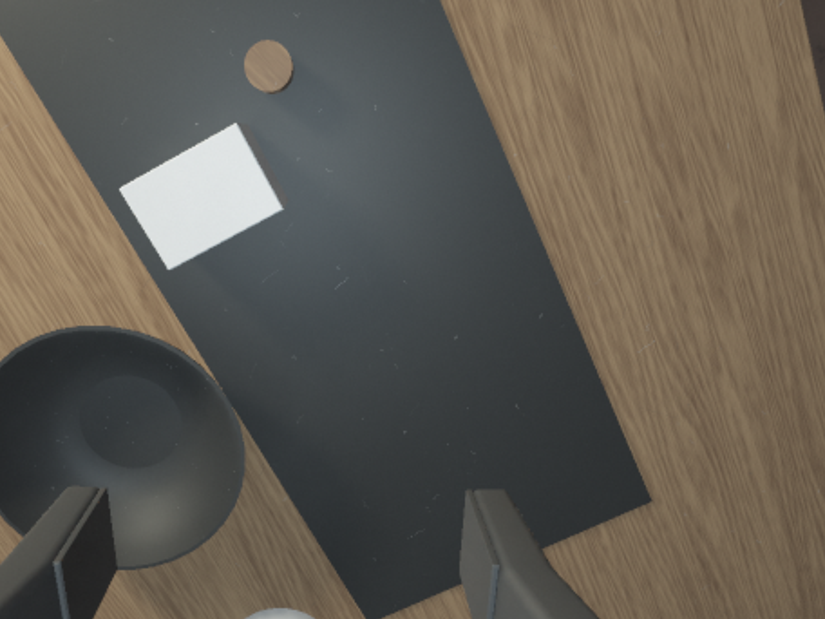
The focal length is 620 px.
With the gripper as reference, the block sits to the left.
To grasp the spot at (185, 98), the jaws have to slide left.
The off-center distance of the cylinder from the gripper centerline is 3 centimeters to the left.
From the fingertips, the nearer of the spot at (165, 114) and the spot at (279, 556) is the spot at (165, 114).
